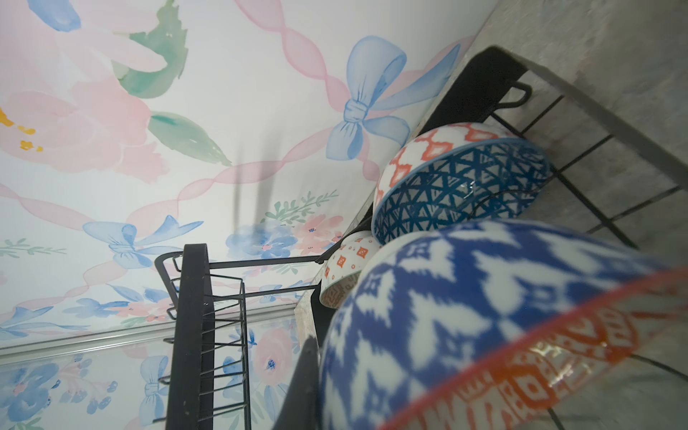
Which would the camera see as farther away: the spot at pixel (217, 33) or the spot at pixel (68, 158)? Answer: The spot at pixel (68, 158) is deeper.
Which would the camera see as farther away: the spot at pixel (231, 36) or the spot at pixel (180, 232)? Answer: The spot at pixel (180, 232) is deeper.
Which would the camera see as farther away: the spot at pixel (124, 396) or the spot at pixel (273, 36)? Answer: The spot at pixel (124, 396) is deeper.
